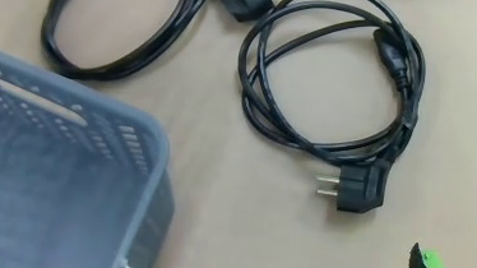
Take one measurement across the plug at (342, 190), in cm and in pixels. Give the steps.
True span ≈ 5.3 cm
Edges: (319, 194), (385, 184)
Apparent span = √((385 - 319)² + (194 - 184)²) = 67 px
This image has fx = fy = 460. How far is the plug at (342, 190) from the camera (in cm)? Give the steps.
Distance from the camera = focal length · true span / apparent span = 460 · 5.3 / 67 = 36.4 cm
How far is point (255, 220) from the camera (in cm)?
35.0
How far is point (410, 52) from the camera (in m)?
0.39
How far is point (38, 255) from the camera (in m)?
0.32
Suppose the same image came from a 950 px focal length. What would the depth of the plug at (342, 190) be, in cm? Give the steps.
Distance from the camera = focal length · true span / apparent span = 950 · 5.3 / 67 = 75.1 cm
